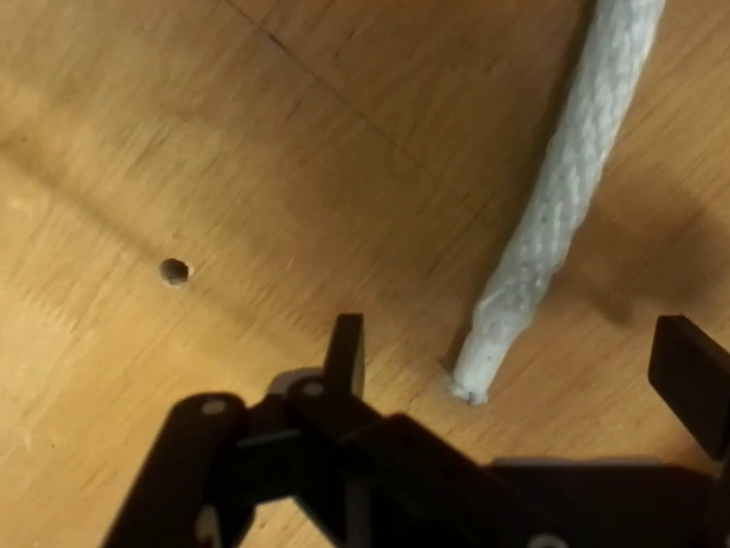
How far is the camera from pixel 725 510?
71mm

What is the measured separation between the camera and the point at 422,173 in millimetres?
172

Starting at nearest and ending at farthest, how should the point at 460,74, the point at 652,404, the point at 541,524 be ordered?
1. the point at 541,524
2. the point at 460,74
3. the point at 652,404

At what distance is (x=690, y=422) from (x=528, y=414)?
0.07 m

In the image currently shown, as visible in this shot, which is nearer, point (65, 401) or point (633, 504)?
point (633, 504)

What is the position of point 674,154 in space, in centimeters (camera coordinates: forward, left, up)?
(16.1, -9.2, 3.6)

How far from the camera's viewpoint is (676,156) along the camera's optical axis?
0.16m

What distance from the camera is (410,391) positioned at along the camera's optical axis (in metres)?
0.20

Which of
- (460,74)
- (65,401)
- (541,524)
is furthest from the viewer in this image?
(65,401)

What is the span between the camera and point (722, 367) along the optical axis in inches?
4.80

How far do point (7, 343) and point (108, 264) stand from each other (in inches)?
2.07

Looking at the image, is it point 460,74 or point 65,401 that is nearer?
point 460,74

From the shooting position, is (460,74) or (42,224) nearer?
(460,74)

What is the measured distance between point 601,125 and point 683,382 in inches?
2.89

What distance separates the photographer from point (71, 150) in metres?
0.18

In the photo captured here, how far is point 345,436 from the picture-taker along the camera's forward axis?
96mm

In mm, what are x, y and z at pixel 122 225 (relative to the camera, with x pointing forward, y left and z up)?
(190, 79, 16)

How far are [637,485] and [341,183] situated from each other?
12.0cm

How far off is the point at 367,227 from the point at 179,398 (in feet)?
0.32

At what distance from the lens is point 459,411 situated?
0.653 feet

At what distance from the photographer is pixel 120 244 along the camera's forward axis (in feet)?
0.63

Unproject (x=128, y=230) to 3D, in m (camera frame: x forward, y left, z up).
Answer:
(0.190, 0.077, 0.014)

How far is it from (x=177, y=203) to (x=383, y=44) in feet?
0.27
